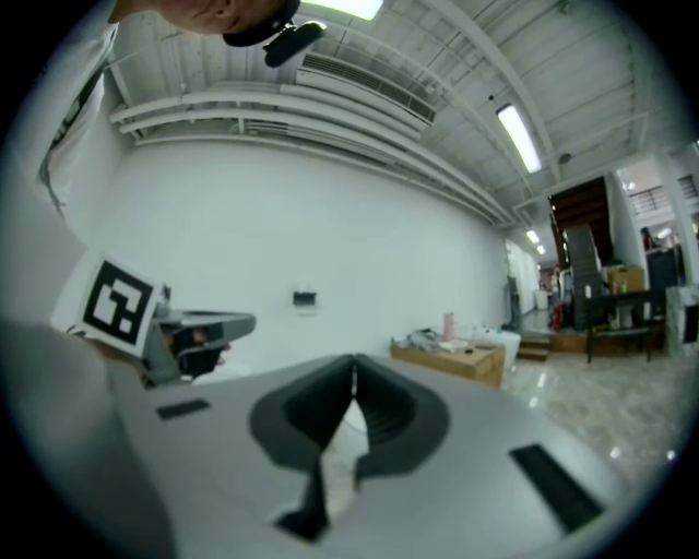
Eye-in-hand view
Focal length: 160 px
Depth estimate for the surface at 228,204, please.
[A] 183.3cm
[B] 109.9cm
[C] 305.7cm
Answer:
B
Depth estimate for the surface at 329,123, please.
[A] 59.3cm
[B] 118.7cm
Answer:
B
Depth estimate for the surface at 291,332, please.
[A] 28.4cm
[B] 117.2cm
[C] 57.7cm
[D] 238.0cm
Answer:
B
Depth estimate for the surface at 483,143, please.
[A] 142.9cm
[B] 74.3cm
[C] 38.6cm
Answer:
A
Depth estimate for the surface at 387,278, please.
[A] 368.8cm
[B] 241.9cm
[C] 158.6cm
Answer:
C
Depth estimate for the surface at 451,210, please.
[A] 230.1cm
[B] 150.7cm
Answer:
A
